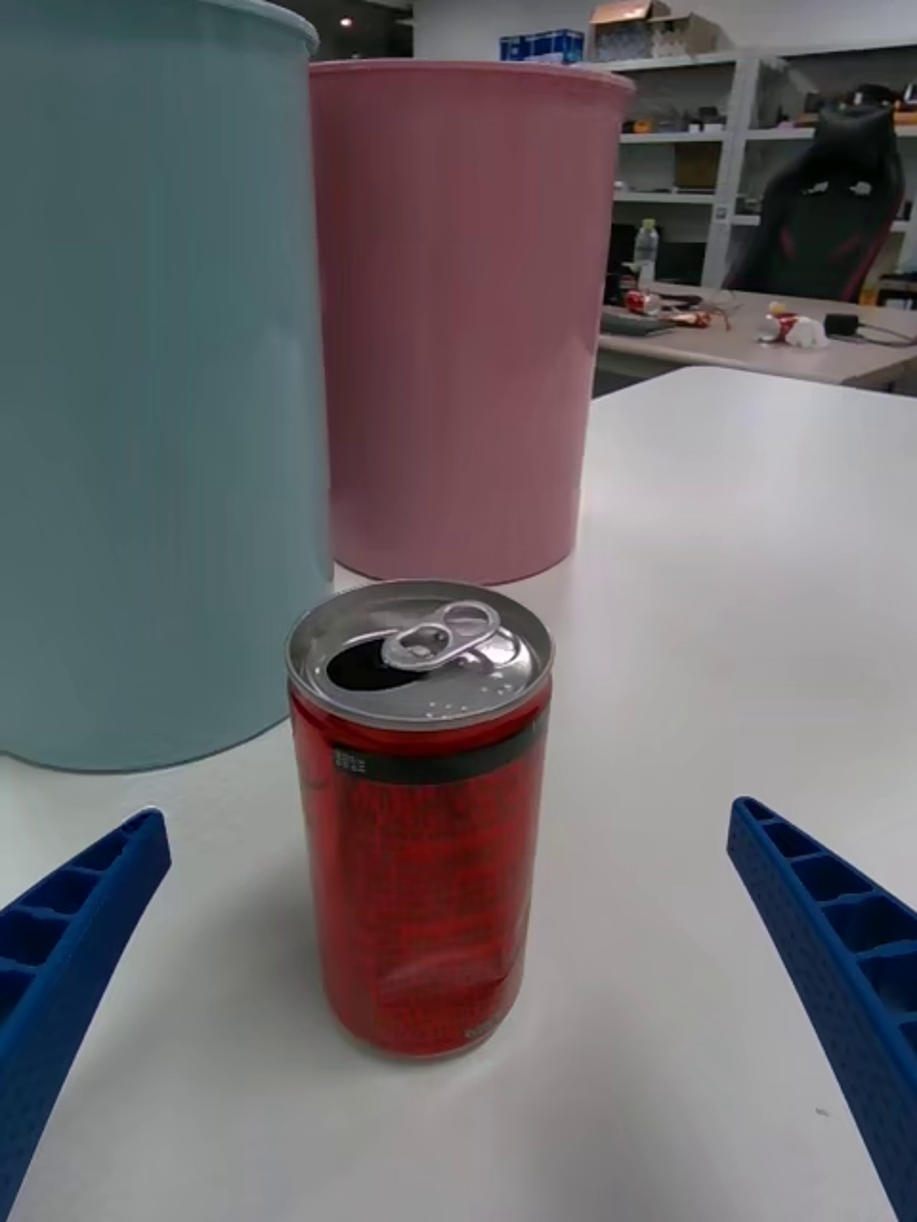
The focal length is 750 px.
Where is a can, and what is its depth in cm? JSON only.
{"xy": [421, 745], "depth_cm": 12.7}
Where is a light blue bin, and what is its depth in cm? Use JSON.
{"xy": [163, 478], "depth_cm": 21.8}
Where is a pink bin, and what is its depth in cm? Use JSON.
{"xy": [463, 252], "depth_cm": 30.2}
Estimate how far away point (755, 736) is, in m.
0.28
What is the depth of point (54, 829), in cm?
24.1
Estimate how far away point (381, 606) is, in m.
0.16
